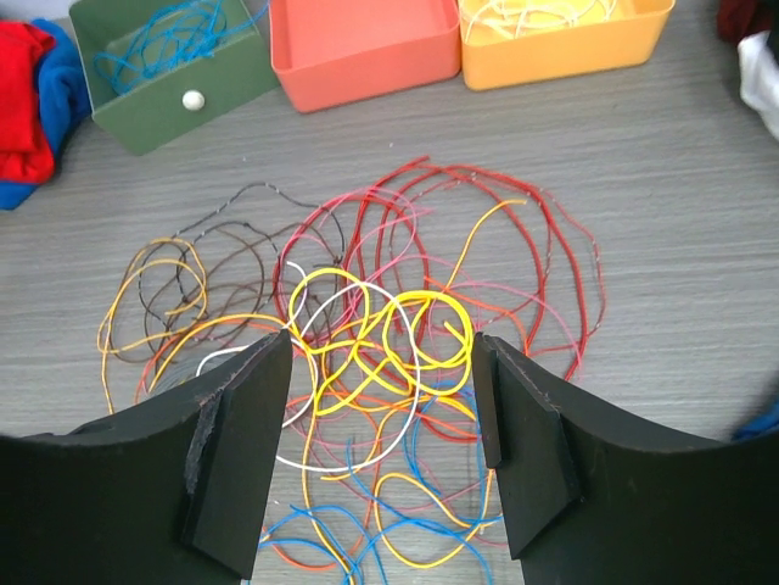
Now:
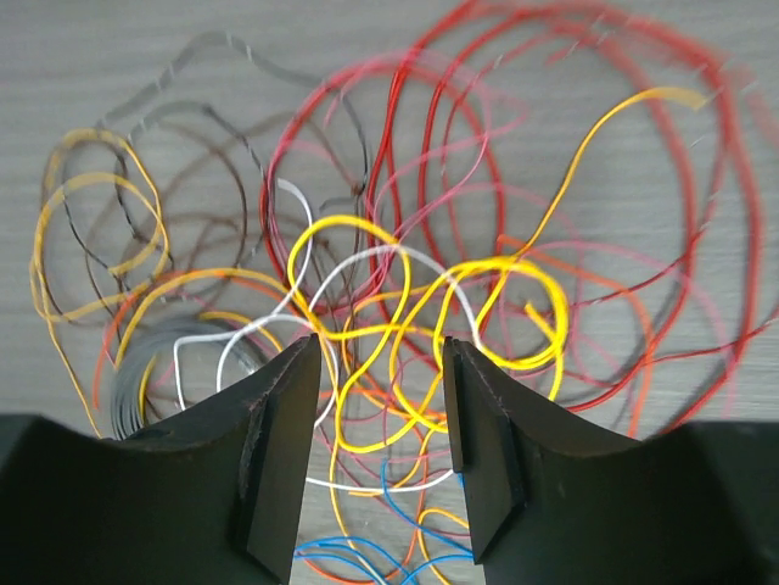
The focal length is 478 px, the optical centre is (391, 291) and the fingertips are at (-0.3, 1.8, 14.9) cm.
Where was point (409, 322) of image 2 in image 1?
[368, 337]
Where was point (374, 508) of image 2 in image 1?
[339, 492]
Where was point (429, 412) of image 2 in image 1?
[383, 404]
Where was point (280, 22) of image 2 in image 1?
[297, 179]
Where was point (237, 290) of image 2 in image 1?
[250, 331]
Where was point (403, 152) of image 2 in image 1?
[367, 242]
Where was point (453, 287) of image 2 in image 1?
[398, 307]
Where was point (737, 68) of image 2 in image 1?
[548, 193]
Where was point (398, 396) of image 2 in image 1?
[358, 394]
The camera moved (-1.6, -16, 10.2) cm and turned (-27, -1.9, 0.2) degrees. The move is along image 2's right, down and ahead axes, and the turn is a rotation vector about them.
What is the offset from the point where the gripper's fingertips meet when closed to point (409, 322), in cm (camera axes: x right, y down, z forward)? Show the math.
In image 1: (368, 337)
Lens distortion: small
With the camera's turn undone = (368, 337) rotated by (27, 1.9, -0.2) degrees = (383, 103)
Disparity in y = 103 - 322 = -219 px
Pixels from centre = 103 - 291 = -188 px
Depth = (focal length × move down - pixels from centre × move ahead) / disparity = (478 × (-16) - (-188) × 10.2) / (-219) = (-7648 - (-1917.6)) / (-219) = -5730.4 / (-219) = 26.2 cm
Right of the camera = (x - centre x) × depth / focal length = (409 - 391) × 26.2 / 478 = 1.0 cm
Down from the camera = (y - centre y) × depth / focal length = (322 - 291) × 26.2 / 478 = 1.7 cm
From the fingertips = (right, down, depth) - fingertips = (1.0, 1.7, 26.2) - (-0.3, 1.8, 14.9) = (1.3, -0.1, 11.3) cm
Between the fingers? no
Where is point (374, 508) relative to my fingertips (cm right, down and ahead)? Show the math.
In image 1: (339, 492)
Lens distortion: small
With the camera's turn undone = (339, 492) rotated by (27, 1.9, -0.2) degrees = (359, 256)
Disparity in y = 256 - 508 = -252 px
Pixels from centre = 256 - 291 = -35 px
Depth = (focal length × move down - pixels from centre × move ahead) / disparity = (478 × (-16) - (-35) × 10.2) / (-252) = (-7648 - (-357)) / (-252) = -7291 / (-252) = 28.9 cm
Right of the camera = (x - centre x) × depth / focal length = (374 - 391) × 28.9 / 478 = -1.0 cm
Down from the camera = (y - centre y) × depth / focal length = (508 - 291) × 28.9 / 478 = 13.1 cm
From the fingertips = (right, down, depth) - fingertips = (-1.0, 13.1, 28.9) - (-0.3, 1.8, 14.9) = (-0.7, 11.3, 14.0) cm
Between the fingers? no
